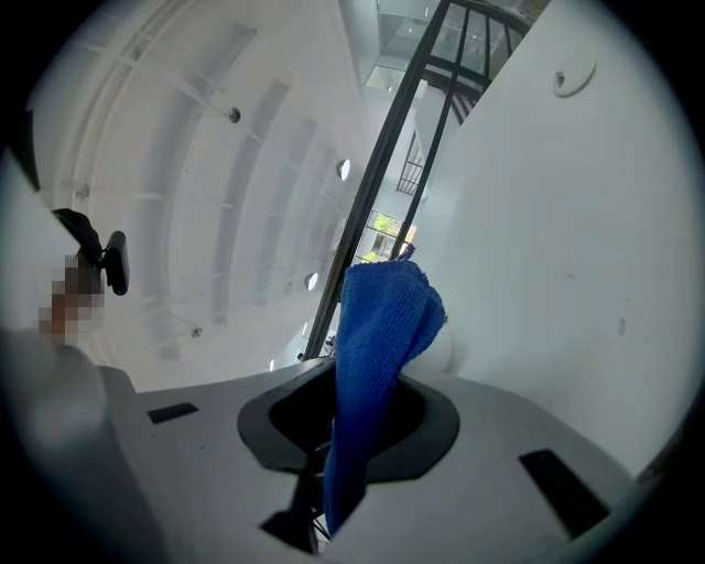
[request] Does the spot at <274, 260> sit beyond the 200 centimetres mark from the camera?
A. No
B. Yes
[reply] B. Yes
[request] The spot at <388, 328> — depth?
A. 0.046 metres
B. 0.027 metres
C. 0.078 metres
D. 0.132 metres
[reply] C. 0.078 metres
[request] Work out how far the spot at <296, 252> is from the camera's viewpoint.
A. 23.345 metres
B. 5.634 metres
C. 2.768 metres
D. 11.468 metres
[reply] B. 5.634 metres
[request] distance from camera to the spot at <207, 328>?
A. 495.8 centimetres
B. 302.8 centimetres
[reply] B. 302.8 centimetres
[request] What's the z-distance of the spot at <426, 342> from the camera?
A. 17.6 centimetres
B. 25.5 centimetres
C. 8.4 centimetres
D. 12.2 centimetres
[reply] C. 8.4 centimetres
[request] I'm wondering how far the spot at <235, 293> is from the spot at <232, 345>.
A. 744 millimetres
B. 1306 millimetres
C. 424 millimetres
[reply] B. 1306 millimetres
